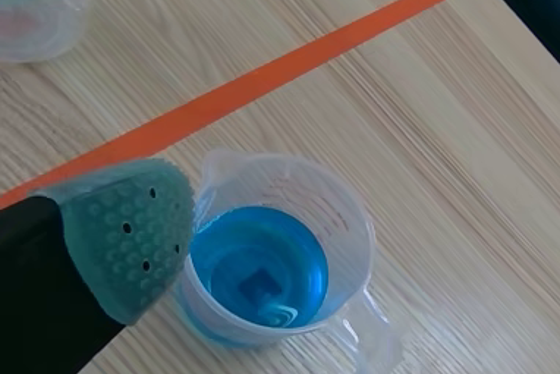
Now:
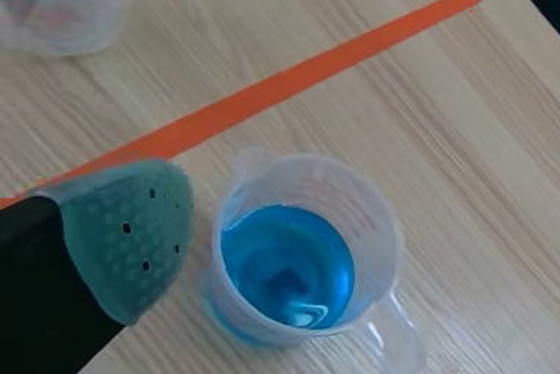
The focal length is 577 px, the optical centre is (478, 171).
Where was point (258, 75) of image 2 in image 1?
[225, 77]
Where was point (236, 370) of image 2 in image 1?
[212, 372]
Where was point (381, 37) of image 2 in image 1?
[349, 35]
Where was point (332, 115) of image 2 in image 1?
[301, 114]
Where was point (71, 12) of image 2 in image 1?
[26, 17]
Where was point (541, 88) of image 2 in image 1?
[511, 82]
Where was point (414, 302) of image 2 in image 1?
[389, 298]
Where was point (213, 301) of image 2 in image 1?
[186, 305]
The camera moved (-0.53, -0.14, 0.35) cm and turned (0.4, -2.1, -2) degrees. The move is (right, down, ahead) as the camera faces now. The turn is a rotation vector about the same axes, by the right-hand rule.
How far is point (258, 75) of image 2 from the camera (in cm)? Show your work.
Same point in image 1: (225, 77)
Lens distortion: small
Without the rotation = (225, 77) rotated by (-0.4, 2.1, 2) degrees = (253, 74)
Shift in x = 253 − 258 = -5 px, too small to triangulate
Depth ≈ 40.0 cm
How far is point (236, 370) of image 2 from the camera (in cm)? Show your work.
Same point in image 1: (212, 372)
Lens distortion: small
Without the rotation = (212, 372) rotated by (-0.4, 2.1, 2) degrees = (230, 364)
Shift in x = 230 − 236 = -6 px, too small to triangulate
Depth ≈ 31.7 cm
